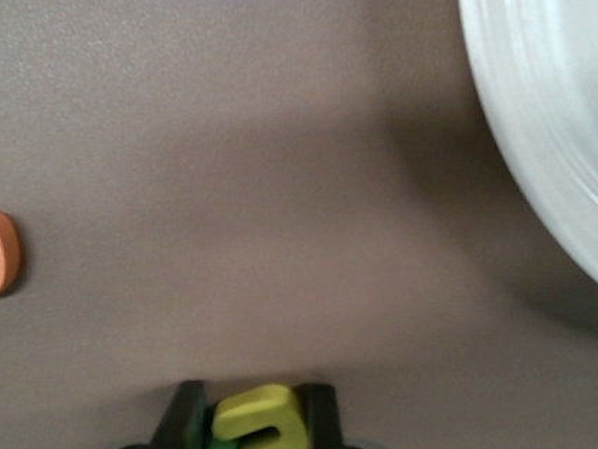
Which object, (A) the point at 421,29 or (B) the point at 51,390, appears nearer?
(A) the point at 421,29

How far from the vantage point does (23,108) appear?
13.7cm

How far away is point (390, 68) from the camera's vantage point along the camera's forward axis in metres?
0.135

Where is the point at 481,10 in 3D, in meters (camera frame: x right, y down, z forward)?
(0.036, -0.042, 0.108)

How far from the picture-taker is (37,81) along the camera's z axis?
136 millimetres

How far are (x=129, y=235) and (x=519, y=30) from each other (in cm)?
10.8

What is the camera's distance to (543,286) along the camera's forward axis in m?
0.148

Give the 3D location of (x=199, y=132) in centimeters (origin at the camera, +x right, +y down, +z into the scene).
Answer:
(-2.5, -2.3, 13.9)

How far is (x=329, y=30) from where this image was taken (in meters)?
0.133

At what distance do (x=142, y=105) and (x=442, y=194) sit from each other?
0.262 ft

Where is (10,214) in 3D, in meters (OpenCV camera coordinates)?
(-0.076, -0.003, 0.144)

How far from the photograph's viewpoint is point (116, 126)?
13.8 centimetres

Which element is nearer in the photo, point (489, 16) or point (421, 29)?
point (489, 16)

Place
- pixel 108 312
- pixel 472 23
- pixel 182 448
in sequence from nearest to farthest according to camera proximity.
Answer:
pixel 472 23, pixel 182 448, pixel 108 312

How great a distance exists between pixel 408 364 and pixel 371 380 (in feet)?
0.037

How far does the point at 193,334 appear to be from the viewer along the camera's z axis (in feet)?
0.496

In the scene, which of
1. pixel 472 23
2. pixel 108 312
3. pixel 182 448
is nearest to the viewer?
pixel 472 23

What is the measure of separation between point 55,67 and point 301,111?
2.44 inches

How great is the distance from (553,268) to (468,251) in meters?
0.024

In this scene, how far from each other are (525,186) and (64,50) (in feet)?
0.369

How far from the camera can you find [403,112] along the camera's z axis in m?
0.137

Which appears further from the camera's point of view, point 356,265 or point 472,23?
point 356,265

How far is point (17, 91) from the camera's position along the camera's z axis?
136mm
